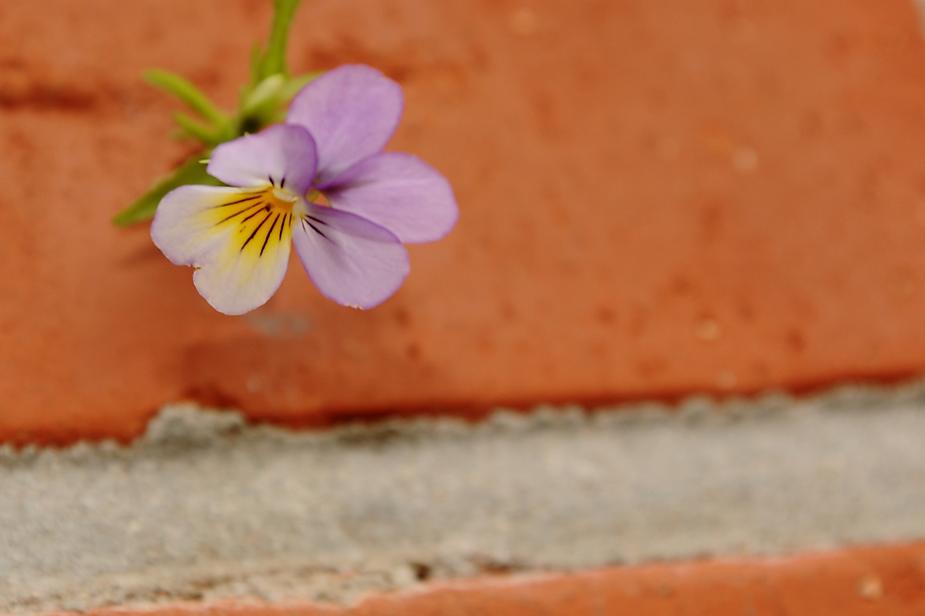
<question>Tell me the distance from the viewpoint to the green leaf at (284, 22).</question>
<answer>Approximately 13.8 cm</answer>
<question>Report the depth value at the yellow flower center.</question>
<answer>Approximately 13.1 cm</answer>
<question>In this picture, how far from the camera is the white petal at (229, 240)?</question>
<answer>Approximately 12.8 cm</answer>
<question>Distance of the flower at (293, 207) from the lens?</question>
<answer>Approximately 13.1 cm</answer>
<question>Depth of the surface at (704, 102) from the viewer?</question>
<answer>Approximately 15.5 cm</answer>
